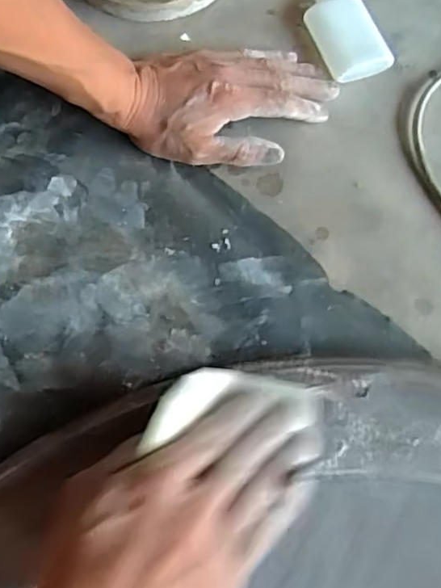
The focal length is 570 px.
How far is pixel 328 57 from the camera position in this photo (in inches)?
18.42

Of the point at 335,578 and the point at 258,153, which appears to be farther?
the point at 258,153

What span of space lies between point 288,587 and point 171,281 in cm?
18.8

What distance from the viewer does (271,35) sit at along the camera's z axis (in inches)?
18.48

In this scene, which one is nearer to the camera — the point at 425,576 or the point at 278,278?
the point at 425,576

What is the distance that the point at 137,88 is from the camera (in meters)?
0.393

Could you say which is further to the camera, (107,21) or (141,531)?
(107,21)

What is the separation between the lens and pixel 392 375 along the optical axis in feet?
1.324

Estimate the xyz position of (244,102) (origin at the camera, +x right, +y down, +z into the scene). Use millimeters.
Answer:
(18, -144, 412)

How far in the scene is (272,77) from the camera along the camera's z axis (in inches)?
17.02

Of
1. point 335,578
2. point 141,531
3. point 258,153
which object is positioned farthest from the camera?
point 258,153

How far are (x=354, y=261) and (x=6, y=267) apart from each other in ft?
0.834

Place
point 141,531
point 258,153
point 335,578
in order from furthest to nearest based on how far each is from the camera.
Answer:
point 258,153, point 335,578, point 141,531

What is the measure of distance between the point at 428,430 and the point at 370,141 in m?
0.210

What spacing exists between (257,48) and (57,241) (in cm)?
23.0

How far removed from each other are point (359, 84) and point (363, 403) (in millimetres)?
249

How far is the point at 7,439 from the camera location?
0.384 meters

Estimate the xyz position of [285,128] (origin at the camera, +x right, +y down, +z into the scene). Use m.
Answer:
(0.052, -0.134, 0.453)

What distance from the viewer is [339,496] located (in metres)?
0.385

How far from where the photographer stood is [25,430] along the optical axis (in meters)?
0.387

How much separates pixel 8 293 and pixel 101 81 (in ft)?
0.540

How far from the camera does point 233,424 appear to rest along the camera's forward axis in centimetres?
36.7

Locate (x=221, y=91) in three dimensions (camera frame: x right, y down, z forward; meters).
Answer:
(0.002, -0.150, 0.403)
